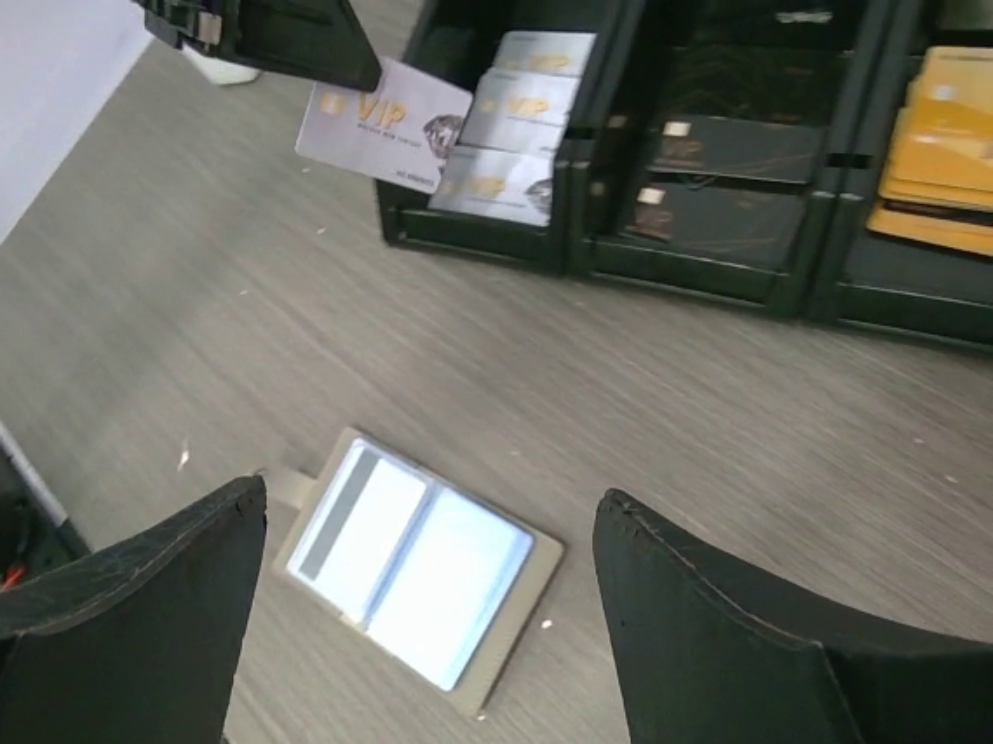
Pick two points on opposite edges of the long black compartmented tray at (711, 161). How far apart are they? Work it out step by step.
Real size ≈ 11.7 cm
Edge pixels: (596, 105), (847, 163)
Apparent size = √((847 − 596)² + (163 − 105)²) = 258 px
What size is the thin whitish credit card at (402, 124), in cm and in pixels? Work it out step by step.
Real size ≈ 7.4 cm
Edge pixels: (312, 97), (455, 141)
Apparent size = √((455 − 312)² + (141 − 97)²) = 150 px
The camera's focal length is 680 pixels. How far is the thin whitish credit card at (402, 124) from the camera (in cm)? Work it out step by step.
Depth = focal length × real size / apparent size = 680 × 7.4 / 150 = 33.5 cm
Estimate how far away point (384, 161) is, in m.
0.337
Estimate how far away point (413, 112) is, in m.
0.329
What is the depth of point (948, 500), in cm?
31.3
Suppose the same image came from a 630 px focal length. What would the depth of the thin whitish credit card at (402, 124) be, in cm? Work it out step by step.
Depth = focal length × real size / apparent size = 630 × 7.4 / 150 = 31.1 cm
